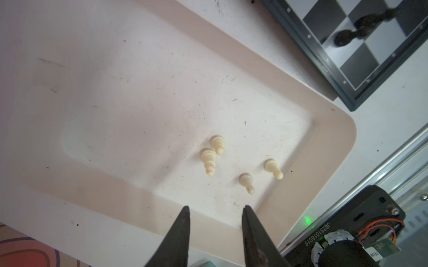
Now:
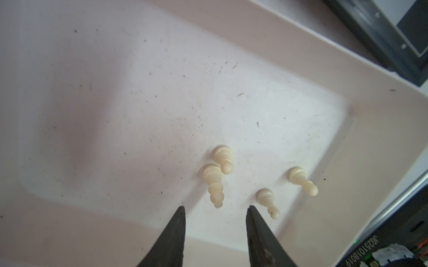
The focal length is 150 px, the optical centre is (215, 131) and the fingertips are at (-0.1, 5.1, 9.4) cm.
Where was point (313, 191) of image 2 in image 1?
[279, 175]
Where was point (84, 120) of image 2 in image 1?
[119, 103]
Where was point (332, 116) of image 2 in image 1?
[299, 124]
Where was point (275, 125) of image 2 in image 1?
[258, 125]
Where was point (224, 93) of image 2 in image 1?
[223, 97]
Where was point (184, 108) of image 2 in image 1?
[193, 104]
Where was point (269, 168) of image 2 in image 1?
[251, 157]
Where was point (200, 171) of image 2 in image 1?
[199, 153]
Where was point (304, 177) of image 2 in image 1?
[275, 167]
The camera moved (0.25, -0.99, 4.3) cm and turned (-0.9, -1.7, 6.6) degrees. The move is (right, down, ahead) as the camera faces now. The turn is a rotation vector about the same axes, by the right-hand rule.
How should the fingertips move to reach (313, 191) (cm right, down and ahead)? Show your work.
Match in image 1: (279, 175)
Lens distortion: small
Corrected for the turn = (279, 175) rotated by (0.9, 1.7, -6.6) degrees = (289, 165)
Shift in y = 165 - 191 = -26 px
Pixels from centre = 165 - 131 = 34 px
Depth = (focal length × move down - pixels from centre × move ahead) / shift = (150 × (-0.99) - 34 × 4.3) / (-26) = (-148.5 - 146.2) / (-26) = -294.7 / (-26) = 11.3 cm
Right of the camera ≈ 7.4 cm
Down from the camera ≈ 4.2 cm
From the fingertips = (right, down, depth) - fingertips = (7.4, 4.2, 11.3) - (-0.1, 5.1, 9.4) = (7.5, -0.9, 1.9) cm
Between the fingers? no
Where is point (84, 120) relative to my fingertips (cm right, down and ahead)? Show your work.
Match in image 1: (119, 103)
Lens distortion: small
Corrected for the turn = (119, 103) rotated by (0.9, 1.7, -6.6) degrees = (122, 112)
Shift in x = 122 - 84 = 38 px
Pixels from centre = 122 - 215 = -93 px
Depth = (focal length × move right - pixels from centre × move ahead) / shift = (150 × 0.25 - (-93) × 4.3) / 38 = (37.5 - (-399.9)) / 38 = 437.4 / 38 = 11.5 cm
Right of the camera = (x - centre x) × depth / focal length = (84 - 215) × 11.5 / 150 = -10.0 cm
Down from the camera = (y - centre y) × depth / focal length = (120 - 131) × 11.5 / 150 = -0.8 cm
From the fingertips = (right, down, depth) - fingertips = (-10.0, -0.8, 11.5) - (-0.1, 5.1, 9.4) = (-9.9, -5.9, 2.1) cm
Between the fingers? no
